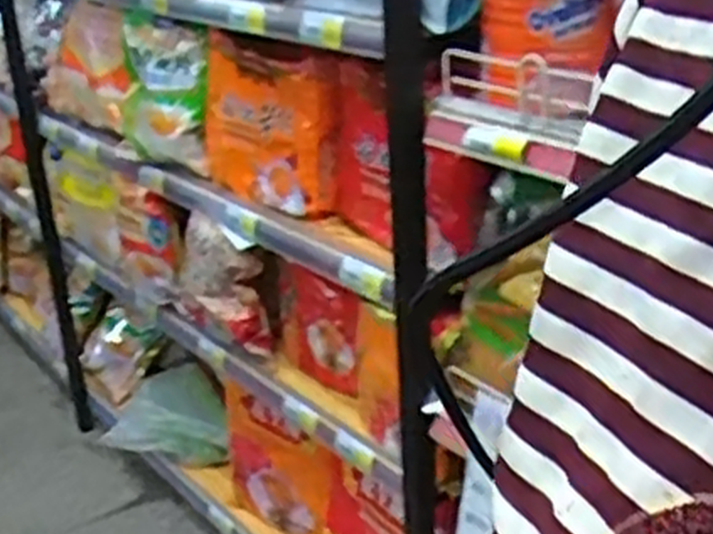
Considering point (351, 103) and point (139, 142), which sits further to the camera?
point (139, 142)

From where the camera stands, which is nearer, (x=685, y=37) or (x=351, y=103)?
(x=685, y=37)

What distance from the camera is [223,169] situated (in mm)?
1539

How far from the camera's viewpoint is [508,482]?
275mm

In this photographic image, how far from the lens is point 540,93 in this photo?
0.971 meters

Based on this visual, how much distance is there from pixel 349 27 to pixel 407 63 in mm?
115

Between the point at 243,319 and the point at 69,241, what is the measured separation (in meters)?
0.838

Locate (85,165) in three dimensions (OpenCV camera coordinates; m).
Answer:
(-0.556, -0.207, 2.051)

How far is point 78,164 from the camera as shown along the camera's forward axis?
206.3cm

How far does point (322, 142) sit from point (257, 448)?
627 mm

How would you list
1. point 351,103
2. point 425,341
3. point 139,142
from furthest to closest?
point 139,142
point 351,103
point 425,341

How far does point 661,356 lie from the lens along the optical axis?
242 mm

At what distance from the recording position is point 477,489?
116.7 cm

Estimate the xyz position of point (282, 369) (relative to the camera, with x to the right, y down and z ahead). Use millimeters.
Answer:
(-114, 157, 1542)

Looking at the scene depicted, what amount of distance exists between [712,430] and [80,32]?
1.777 metres

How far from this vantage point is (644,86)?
269 mm

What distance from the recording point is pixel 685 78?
25.9 cm

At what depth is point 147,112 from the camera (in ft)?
5.347

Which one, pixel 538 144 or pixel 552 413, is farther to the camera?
pixel 538 144

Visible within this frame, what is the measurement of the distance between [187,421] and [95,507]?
280 mm

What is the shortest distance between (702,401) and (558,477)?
49 millimetres

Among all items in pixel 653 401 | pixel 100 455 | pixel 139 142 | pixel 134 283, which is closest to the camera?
pixel 653 401

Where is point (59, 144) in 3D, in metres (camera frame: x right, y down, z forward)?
(-0.624, -0.259, 2.103)
